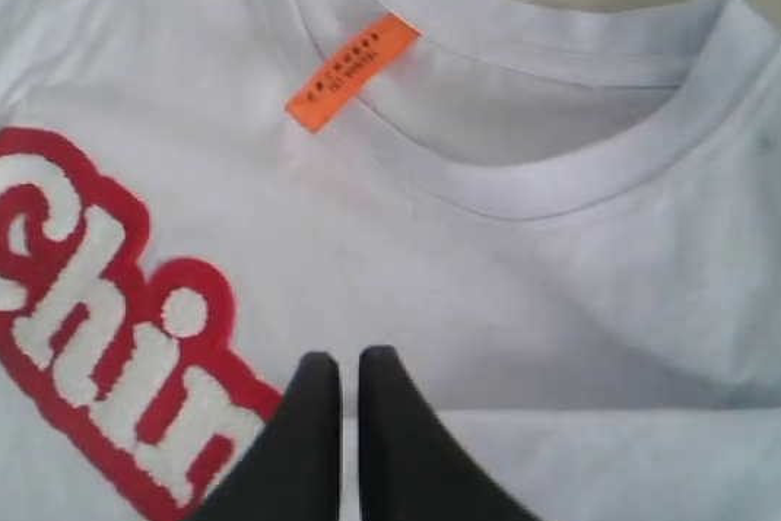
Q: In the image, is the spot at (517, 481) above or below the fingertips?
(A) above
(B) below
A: (B) below
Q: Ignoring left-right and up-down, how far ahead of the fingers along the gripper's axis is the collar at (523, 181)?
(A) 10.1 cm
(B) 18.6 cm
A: (A) 10.1 cm
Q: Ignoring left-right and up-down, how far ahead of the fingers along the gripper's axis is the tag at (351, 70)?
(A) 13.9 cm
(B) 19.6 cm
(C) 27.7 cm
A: (A) 13.9 cm
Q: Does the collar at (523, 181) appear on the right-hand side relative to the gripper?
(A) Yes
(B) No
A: (A) Yes
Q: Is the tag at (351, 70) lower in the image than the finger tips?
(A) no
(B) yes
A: (A) no
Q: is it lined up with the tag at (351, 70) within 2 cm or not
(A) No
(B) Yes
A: (A) No
